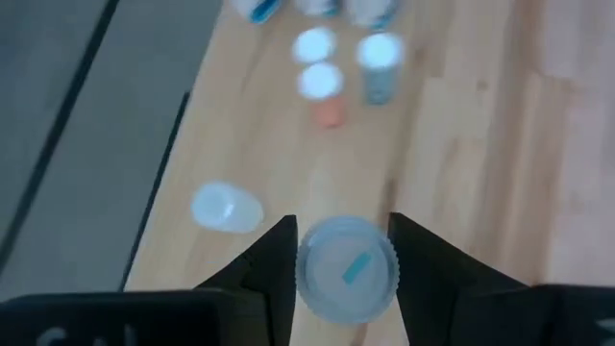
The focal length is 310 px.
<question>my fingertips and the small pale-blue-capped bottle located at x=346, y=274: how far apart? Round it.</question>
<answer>About 2 centimeters from the small pale-blue-capped bottle located at x=346, y=274.</answer>
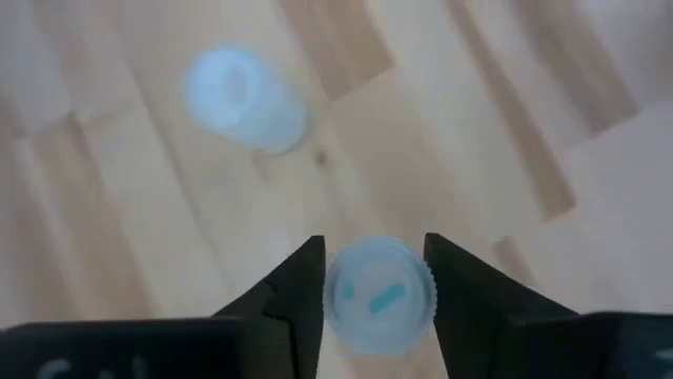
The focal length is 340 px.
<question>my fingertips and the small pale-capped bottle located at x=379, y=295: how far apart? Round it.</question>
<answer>About 2 centimeters from the small pale-capped bottle located at x=379, y=295.</answer>
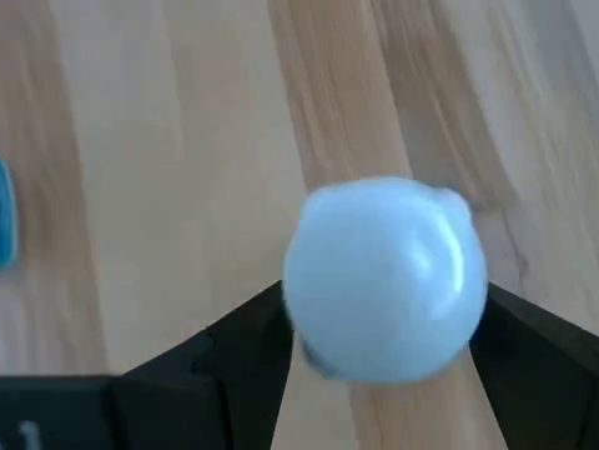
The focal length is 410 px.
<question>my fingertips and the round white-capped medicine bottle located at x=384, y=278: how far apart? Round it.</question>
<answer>About 4 centimeters from the round white-capped medicine bottle located at x=384, y=278.</answer>
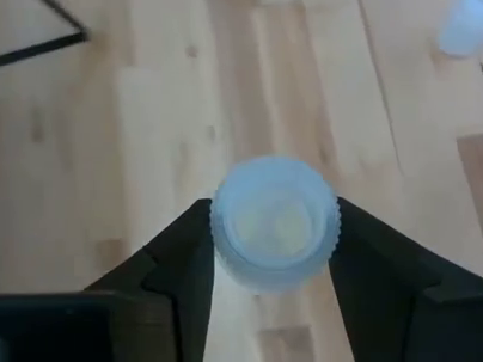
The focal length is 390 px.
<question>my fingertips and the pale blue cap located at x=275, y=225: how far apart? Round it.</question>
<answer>About 2 centimeters from the pale blue cap located at x=275, y=225.</answer>
